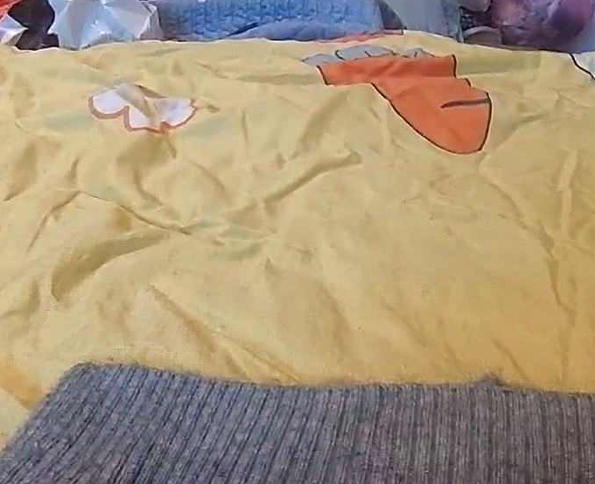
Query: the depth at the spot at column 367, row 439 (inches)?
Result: 5.9 inches
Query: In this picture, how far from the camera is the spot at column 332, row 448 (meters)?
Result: 0.149 meters
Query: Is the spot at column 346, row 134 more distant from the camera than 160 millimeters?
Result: yep
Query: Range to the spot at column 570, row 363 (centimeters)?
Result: 18.5 centimeters
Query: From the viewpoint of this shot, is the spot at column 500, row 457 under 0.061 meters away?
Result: nope
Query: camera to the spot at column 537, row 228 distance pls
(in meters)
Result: 0.256 meters
